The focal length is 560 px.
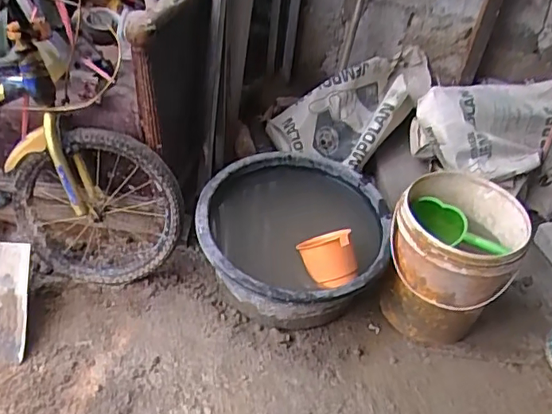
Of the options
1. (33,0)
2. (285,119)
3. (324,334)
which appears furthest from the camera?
(285,119)

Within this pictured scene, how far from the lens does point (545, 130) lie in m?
1.764

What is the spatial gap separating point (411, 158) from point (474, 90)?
0.291m

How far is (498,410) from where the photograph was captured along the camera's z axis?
137.4 cm

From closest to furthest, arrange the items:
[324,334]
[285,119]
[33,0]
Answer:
[33,0], [324,334], [285,119]

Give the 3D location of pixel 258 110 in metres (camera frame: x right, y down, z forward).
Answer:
(-0.066, -0.375, 2.169)

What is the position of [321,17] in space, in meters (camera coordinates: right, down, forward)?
(0.157, -0.650, 1.915)

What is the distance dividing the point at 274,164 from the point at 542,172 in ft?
2.885

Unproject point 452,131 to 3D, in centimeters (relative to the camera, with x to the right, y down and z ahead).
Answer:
(52.4, -22.3, 165.6)

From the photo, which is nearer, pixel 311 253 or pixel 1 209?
pixel 311 253

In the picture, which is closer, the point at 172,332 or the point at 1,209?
the point at 172,332

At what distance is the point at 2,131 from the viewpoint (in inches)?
59.73

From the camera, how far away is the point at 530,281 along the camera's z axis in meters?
1.666

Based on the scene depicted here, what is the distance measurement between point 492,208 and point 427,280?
271 millimetres

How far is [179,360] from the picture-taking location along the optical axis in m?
1.418

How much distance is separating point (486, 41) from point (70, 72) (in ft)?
4.312

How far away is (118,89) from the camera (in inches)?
57.70

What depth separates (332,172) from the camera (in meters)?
1.622

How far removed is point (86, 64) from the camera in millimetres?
1391

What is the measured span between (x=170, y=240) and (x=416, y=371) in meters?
0.718

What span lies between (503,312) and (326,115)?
0.827 metres

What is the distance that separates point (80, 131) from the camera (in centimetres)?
136.6
